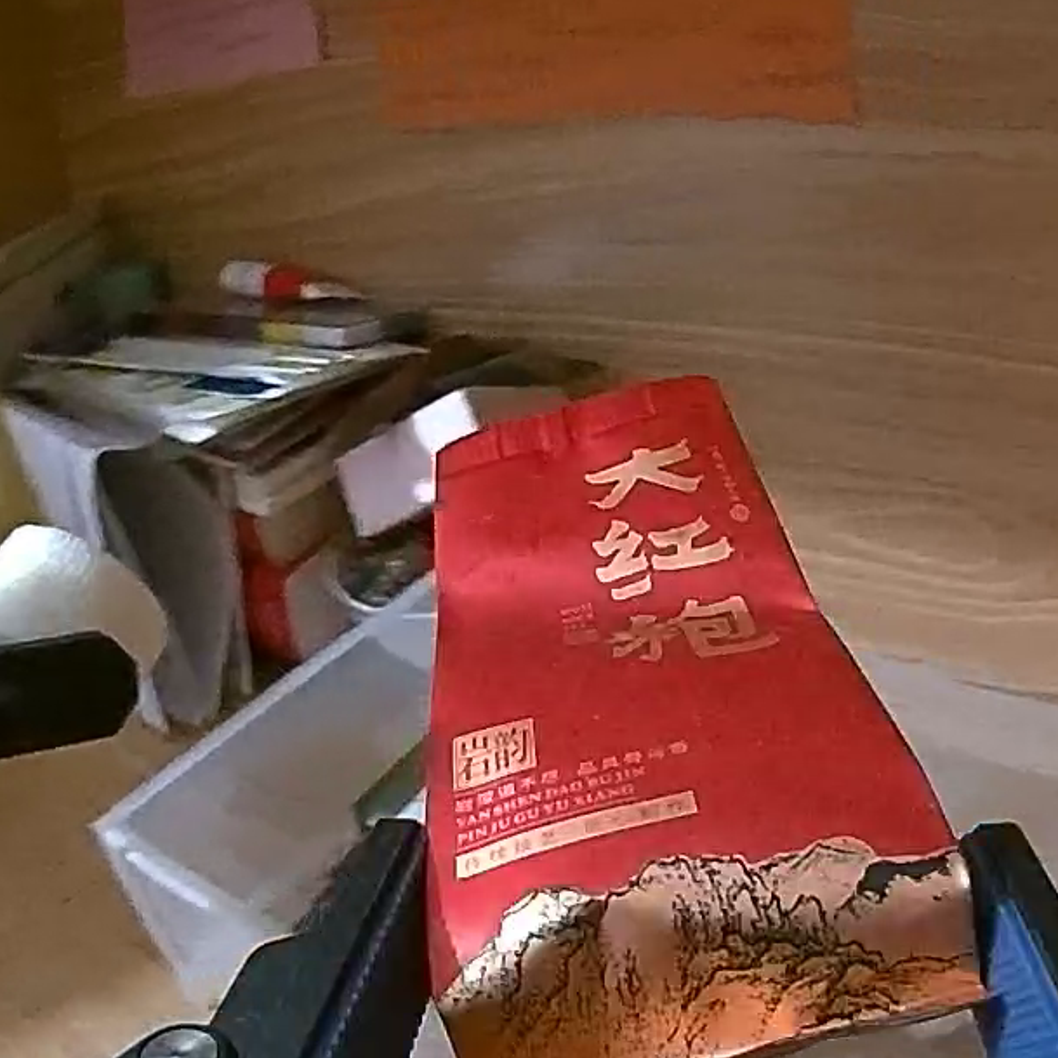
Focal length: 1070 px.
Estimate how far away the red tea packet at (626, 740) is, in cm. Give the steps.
Physical size ~ 5.2 cm
Endpoints: (426, 793), (866, 678)
Size in the image = sqrt((866 - 426)**2 + (793 - 678)**2) = 455 px
Distance = focal length * physical size / size in the image = 1070 * 5.2 / 455 = 12.2 cm
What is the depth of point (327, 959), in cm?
8.6
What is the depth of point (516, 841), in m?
0.106
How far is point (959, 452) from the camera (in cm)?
37.3
